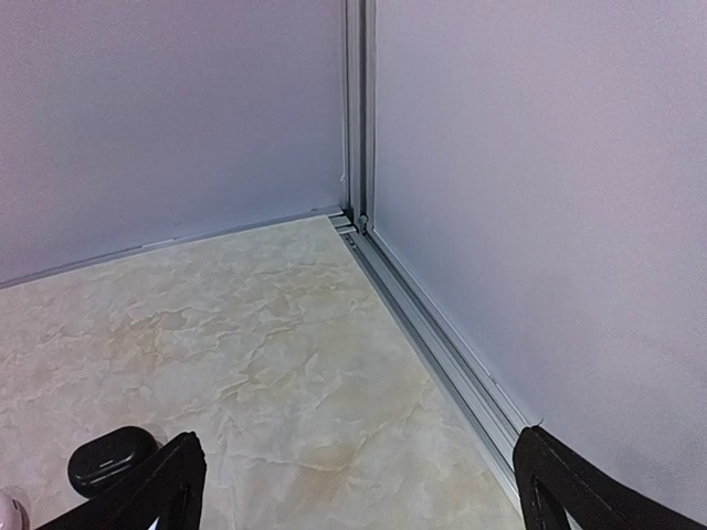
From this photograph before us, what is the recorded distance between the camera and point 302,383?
0.26m

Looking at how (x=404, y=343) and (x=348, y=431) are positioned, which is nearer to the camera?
(x=348, y=431)

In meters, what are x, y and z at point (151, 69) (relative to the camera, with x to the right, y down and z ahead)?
(-0.220, -0.211, 0.330)

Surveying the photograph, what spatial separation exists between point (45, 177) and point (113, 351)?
24.7 cm

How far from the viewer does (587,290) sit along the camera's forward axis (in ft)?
0.60

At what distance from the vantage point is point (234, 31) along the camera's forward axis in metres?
0.34

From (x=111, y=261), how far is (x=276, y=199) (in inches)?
8.79

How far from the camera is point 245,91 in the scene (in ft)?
1.26

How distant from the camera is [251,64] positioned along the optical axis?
1.216 ft

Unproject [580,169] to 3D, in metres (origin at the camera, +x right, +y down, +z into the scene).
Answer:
(0.121, -0.051, 0.174)

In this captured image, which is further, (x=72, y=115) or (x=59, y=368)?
(x=72, y=115)

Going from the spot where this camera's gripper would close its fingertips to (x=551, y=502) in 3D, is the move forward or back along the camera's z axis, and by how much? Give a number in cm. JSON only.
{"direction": "back", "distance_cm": 1.8}

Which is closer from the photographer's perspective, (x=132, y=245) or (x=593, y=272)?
(x=593, y=272)

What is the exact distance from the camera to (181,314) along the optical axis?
1.035 feet

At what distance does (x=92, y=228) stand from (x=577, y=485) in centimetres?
50.9

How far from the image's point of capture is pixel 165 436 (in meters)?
0.21

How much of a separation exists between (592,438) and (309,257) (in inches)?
11.91

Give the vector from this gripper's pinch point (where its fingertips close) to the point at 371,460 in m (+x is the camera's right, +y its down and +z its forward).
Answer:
(0.009, 0.067, 0.114)

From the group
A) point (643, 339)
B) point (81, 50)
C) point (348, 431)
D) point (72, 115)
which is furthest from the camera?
point (72, 115)

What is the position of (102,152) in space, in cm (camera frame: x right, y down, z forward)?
(-29.1, -12.7, 35.4)

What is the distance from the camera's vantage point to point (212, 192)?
17.17 inches

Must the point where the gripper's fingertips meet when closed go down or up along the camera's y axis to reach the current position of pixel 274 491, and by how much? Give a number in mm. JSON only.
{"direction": "down", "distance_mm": 80}

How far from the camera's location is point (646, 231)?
14.1cm

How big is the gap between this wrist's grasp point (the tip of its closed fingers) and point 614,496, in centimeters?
6.5

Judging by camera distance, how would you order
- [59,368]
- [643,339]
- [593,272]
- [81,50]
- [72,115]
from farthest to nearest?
[72,115], [81,50], [59,368], [593,272], [643,339]

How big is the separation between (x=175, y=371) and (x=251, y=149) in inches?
10.86

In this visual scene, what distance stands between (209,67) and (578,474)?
0.44 metres
